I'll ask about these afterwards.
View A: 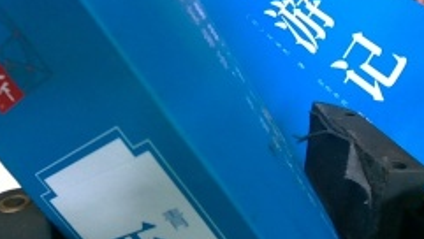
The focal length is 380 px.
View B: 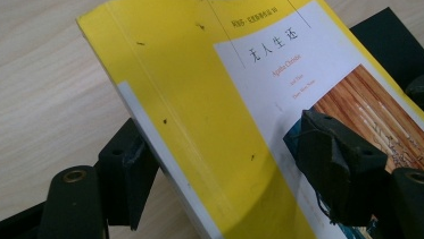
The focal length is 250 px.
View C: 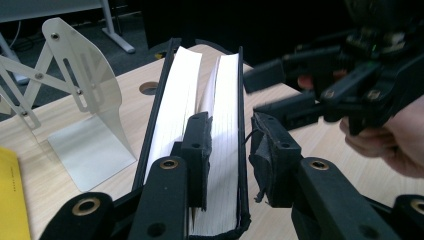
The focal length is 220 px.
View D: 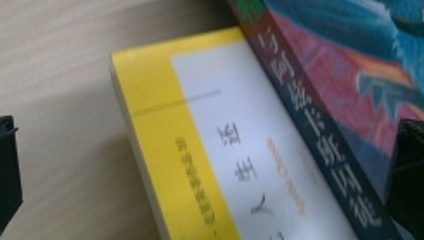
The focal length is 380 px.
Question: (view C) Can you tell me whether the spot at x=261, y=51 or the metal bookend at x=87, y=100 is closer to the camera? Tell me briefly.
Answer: The nearer one is the metal bookend at x=87, y=100.

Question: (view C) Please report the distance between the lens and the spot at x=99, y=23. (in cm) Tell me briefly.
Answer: Looks like 209.4 cm.

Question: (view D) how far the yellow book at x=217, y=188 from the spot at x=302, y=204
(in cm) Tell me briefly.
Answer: That's roughly 2.8 cm.

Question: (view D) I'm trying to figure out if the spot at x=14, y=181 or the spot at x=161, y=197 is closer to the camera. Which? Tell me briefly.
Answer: Should be the spot at x=14, y=181.

